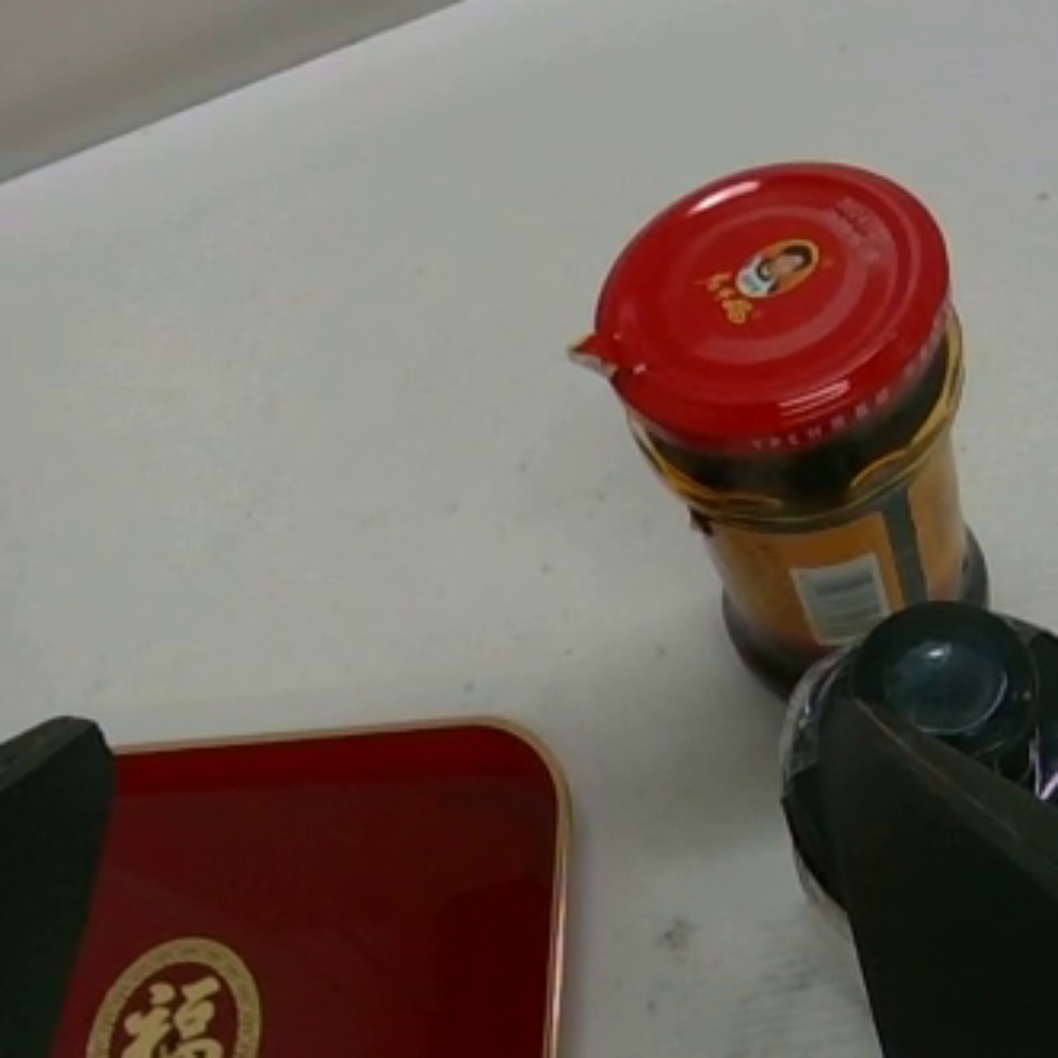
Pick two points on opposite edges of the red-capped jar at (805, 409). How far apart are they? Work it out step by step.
Physical size ~ 6.0 cm
Endpoints: (659, 472), (959, 344)
Size in the image = sqrt((959 - 659)**2 + (472 - 344)**2) = 326 px
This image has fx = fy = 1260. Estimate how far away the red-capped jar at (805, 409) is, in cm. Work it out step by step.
Distance = focal length * physical size / size in the image = 1260 * 6.0 / 326 = 23.2 cm
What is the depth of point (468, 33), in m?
0.543
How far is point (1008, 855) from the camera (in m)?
0.094
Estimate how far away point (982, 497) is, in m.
0.344
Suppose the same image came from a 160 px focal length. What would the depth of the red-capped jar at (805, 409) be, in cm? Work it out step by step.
Distance = focal length * physical size / size in the image = 160 * 6.0 / 326 = 2.9 cm
